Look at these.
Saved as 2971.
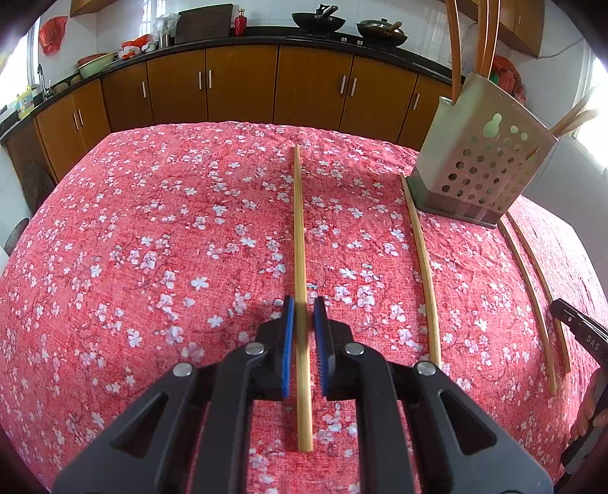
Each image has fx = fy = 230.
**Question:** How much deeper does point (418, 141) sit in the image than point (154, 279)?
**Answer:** The additional distance from the camera to point (418, 141), beyond point (154, 279), is 1.102 meters.

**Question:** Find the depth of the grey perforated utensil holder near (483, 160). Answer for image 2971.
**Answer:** The grey perforated utensil holder near (483, 160) is at a depth of 0.151 meters.

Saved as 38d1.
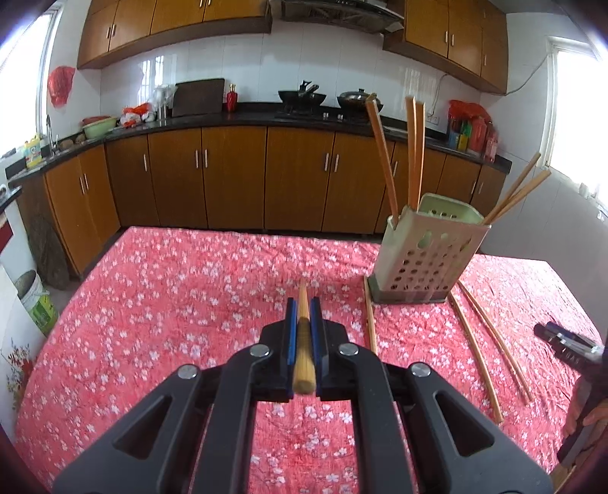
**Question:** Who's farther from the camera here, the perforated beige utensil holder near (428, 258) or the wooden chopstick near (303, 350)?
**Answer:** Seen from the camera, of the perforated beige utensil holder near (428, 258) and the wooden chopstick near (303, 350) the further one is the perforated beige utensil holder.

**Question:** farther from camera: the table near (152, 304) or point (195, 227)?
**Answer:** Of the pair the table near (152, 304) and point (195, 227), the one farther out is point (195, 227).

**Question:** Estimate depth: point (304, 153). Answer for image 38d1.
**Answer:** The image puts point (304, 153) at a depth of 1.239 meters.

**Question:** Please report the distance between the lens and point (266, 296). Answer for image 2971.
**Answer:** Looking through the camera, point (266, 296) is about 0.132 meters away.

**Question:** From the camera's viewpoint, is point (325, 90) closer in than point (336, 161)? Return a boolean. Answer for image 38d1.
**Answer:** false

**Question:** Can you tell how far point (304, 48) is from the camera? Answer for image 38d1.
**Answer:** Relative to the camera, point (304, 48) sits at a depth of 1.269 meters.

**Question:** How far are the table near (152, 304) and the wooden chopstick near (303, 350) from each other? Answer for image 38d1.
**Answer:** The real-world distance between the table near (152, 304) and the wooden chopstick near (303, 350) is approximately 0.258 meters.

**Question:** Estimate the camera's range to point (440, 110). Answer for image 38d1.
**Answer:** The depth at point (440, 110) is 1.551 meters.

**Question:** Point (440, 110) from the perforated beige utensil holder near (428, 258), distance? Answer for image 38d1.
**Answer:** Going straight from point (440, 110) to the perforated beige utensil holder near (428, 258) covers 2.089 meters.

